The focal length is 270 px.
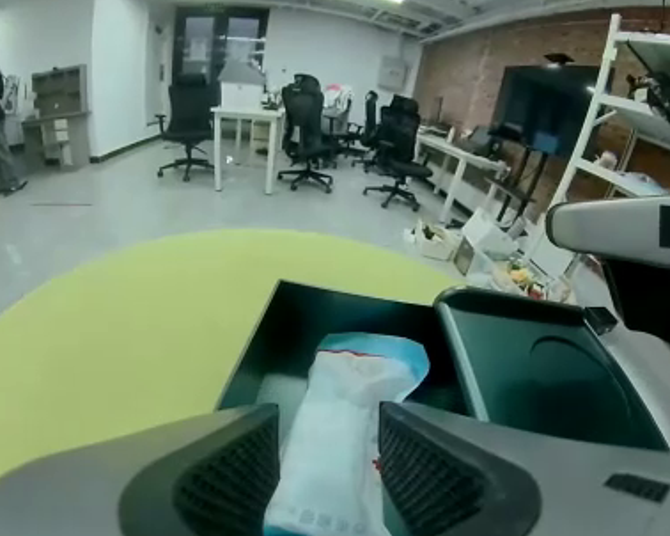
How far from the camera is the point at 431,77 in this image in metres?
4.47

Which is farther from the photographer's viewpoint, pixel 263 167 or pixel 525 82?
pixel 263 167

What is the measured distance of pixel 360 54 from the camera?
15.466 ft

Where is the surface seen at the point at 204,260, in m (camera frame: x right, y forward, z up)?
(-0.177, 0.345, 0.012)

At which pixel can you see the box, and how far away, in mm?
(302,332), 235 mm

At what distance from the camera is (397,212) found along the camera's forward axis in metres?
3.01

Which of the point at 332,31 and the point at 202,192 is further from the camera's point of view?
the point at 332,31

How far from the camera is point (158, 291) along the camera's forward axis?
0.928ft

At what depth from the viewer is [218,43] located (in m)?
4.29

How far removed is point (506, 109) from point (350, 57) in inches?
152.09

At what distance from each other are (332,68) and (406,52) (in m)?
1.62

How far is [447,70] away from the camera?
3979mm

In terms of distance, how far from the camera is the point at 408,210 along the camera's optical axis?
3133mm

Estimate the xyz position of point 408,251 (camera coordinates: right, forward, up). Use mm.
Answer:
(619, 2222, 144)

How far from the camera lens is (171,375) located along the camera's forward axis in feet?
0.68

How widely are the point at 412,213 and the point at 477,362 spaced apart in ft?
10.08

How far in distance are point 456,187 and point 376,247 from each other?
283.2 cm

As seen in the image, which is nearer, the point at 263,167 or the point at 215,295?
the point at 215,295
